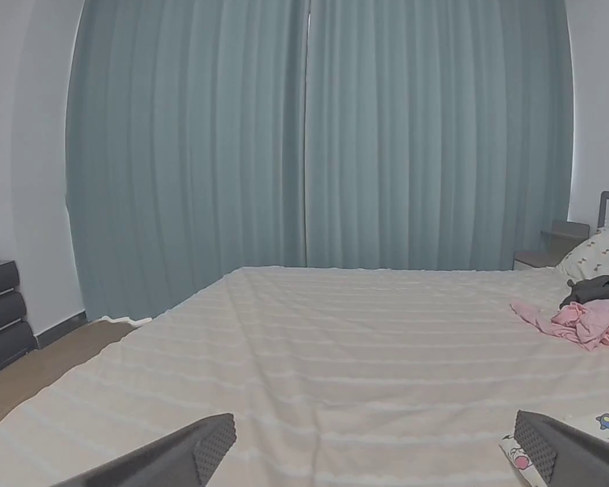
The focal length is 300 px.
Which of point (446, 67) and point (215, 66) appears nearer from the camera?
point (446, 67)

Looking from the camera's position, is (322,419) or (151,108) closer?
(322,419)

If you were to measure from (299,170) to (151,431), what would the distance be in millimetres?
1410

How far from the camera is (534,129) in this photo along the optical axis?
56.26 inches

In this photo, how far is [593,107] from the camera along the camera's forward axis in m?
1.155

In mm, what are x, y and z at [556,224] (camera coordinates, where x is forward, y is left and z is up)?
(1507, -1606, 161)

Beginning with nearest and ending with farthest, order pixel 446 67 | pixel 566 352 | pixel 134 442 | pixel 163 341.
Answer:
pixel 134 442 → pixel 566 352 → pixel 163 341 → pixel 446 67

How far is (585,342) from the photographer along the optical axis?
50.7cm

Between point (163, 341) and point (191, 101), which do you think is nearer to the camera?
point (163, 341)

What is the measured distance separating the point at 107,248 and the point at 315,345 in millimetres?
1783

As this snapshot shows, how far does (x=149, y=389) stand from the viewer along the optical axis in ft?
1.784

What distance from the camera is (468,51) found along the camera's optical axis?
1.396 meters

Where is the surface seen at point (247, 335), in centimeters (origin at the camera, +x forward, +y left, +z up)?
(77.2, 15.4, -23.8)

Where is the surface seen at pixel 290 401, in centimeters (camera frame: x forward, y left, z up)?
(48.8, 3.4, -27.4)

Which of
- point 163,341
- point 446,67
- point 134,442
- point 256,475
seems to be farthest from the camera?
point 446,67

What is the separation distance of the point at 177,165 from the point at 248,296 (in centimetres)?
105.6

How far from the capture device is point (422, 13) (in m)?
1.407

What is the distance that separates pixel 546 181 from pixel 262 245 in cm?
179.8

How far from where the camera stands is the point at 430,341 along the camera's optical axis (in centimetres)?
67.3

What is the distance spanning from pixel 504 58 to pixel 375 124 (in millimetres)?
912

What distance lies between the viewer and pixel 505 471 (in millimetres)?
258

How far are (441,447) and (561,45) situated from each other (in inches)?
92.62

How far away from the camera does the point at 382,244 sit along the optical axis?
1.637m
